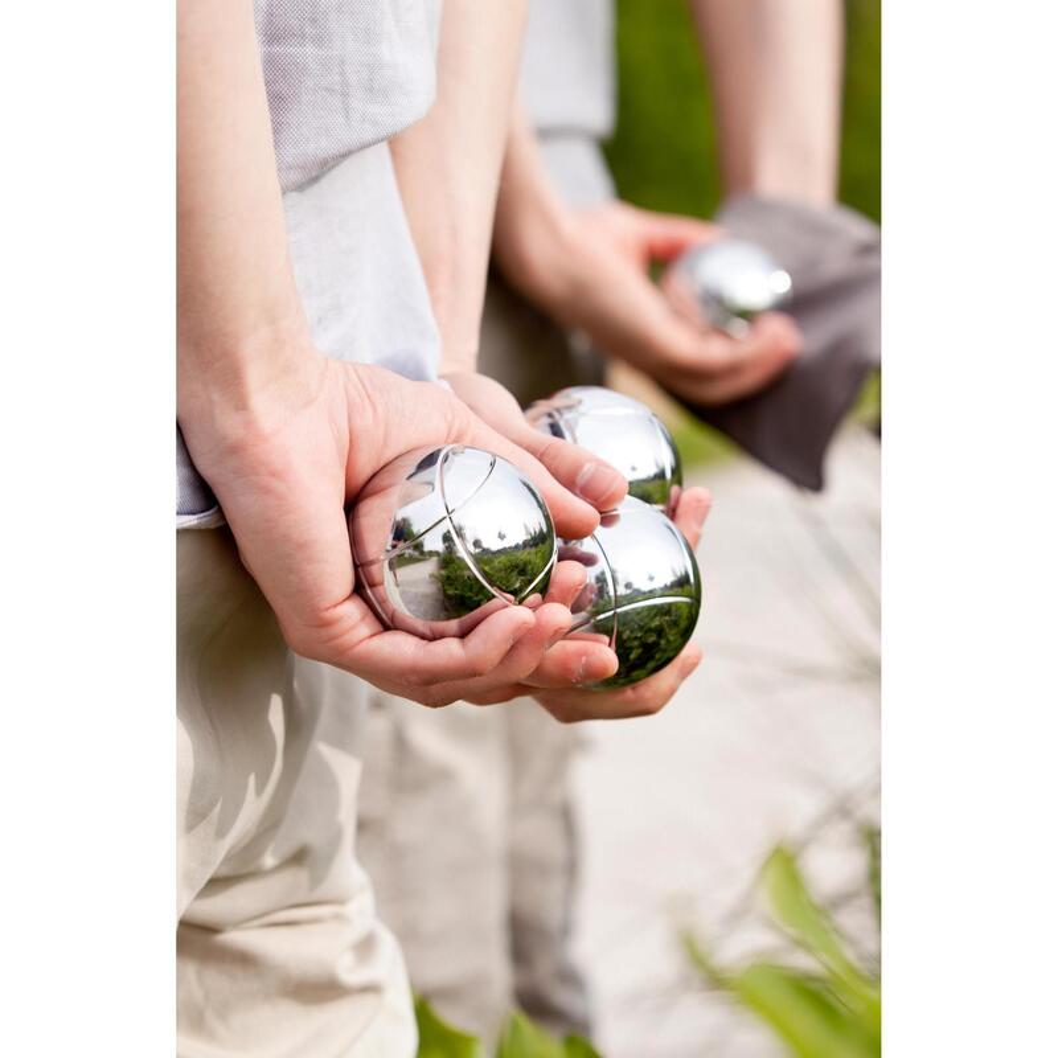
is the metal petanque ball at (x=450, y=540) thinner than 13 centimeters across Yes.
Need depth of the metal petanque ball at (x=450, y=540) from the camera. Around 83.7 centimeters.
